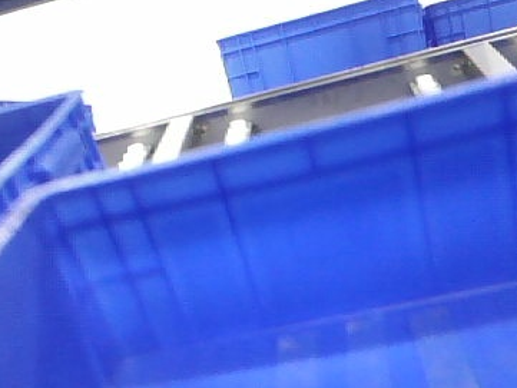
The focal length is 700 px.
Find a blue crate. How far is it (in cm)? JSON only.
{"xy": [380, 29], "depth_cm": 146.3}
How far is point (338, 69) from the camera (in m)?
1.50
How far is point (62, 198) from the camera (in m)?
0.53
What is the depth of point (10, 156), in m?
0.86
